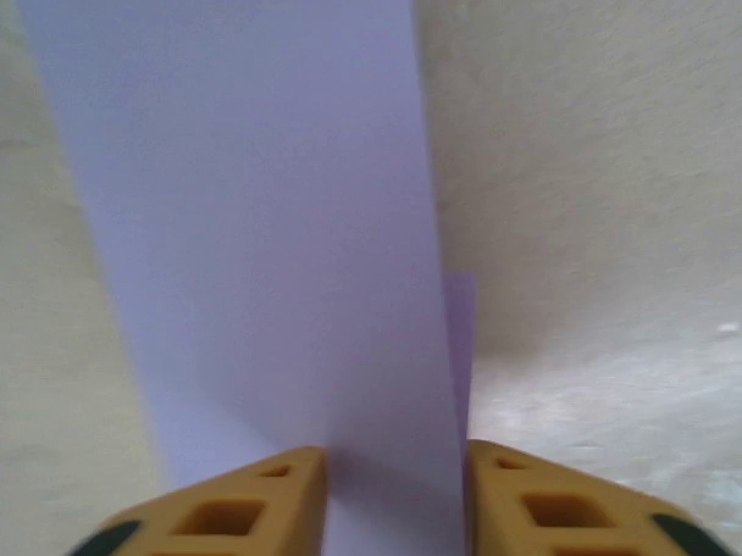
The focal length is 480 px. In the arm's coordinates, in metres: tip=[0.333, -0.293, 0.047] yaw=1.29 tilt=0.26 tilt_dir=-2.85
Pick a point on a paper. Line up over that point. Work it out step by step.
Paper: at (245, 137)
Spot straight below the gripper: (389, 463)
Gap right in the image ≈ -0.032 m
Gap up in the image ≈ 0.063 m
Image right, in the arm's axes = (cos(yaw), sin(yaw)) = (cos(1.29), sin(1.29)) = (0.277, 0.961)
Image up, in the arm's axes = (-sin(yaw), cos(yaw)) = (-0.961, 0.277)
Move = gap right · image right + gap up · image up = -0.032 · (0.277, 0.961) + 0.063 · (-0.961, 0.277) = (-0.069, -0.013) m
New position = tip + move = (0.333, -0.293) + (-0.069, -0.013) = (0.264, -0.306) m
Length of the move = √((-0.069)² + (-0.013)²) = 0.070 m
Already lined up (within 0.02 m)? 0.070 ≥ 0.02, so no
